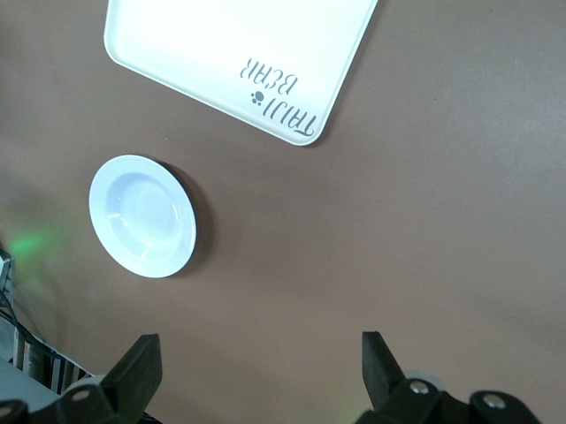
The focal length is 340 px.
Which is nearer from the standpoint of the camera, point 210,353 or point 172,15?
point 172,15

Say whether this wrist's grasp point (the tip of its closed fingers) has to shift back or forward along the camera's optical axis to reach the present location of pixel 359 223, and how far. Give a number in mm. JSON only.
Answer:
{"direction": "forward", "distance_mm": 336}

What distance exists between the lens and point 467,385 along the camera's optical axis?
0.517 meters

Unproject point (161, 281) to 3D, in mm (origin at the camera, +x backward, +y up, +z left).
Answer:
(-657, -131, 238)

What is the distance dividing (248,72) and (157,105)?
16.9 cm

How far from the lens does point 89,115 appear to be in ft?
1.972

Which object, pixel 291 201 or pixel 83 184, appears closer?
pixel 291 201

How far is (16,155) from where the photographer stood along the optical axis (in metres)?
0.690

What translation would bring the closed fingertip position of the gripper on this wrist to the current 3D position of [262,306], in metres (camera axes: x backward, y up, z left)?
(-0.434, -0.104, 0.029)

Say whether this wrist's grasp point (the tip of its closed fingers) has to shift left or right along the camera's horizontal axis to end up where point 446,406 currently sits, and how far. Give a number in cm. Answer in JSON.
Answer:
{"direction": "right", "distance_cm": 5.8}

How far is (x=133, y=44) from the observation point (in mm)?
533

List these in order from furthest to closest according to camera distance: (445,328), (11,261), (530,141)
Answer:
1. (11,261)
2. (445,328)
3. (530,141)

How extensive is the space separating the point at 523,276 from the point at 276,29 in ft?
1.528

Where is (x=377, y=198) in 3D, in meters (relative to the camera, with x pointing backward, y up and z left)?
(-0.482, 0.021, -0.129)

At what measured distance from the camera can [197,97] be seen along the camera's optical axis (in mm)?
522

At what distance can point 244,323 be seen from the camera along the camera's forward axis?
62.0cm

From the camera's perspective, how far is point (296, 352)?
60.1 centimetres

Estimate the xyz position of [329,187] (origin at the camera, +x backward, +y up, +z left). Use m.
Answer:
(-0.499, 0.037, -0.064)

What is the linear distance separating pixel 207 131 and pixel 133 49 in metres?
0.176

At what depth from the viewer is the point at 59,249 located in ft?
2.389

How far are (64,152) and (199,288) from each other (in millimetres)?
366

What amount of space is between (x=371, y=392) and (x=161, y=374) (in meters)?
0.091

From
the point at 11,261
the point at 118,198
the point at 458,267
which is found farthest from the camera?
the point at 11,261

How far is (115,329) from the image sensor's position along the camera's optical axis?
0.741 metres

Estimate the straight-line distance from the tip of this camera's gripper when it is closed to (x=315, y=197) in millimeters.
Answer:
360

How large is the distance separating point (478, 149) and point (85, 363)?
36.66 inches
